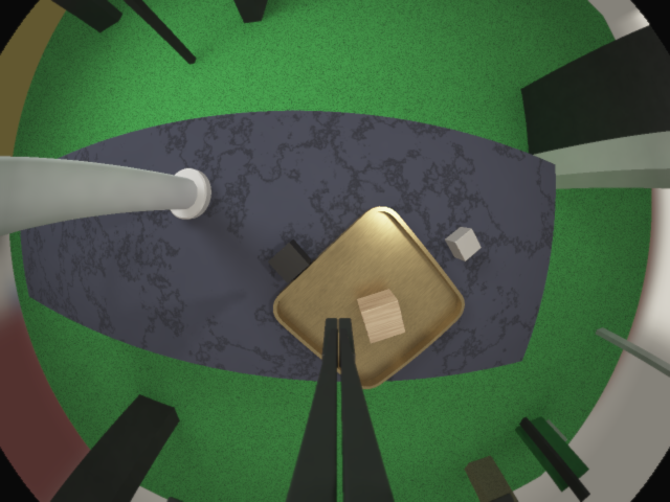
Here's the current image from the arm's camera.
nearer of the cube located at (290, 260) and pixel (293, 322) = the cube located at (290, 260)
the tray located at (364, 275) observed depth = 0.40m
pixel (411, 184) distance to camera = 0.38m
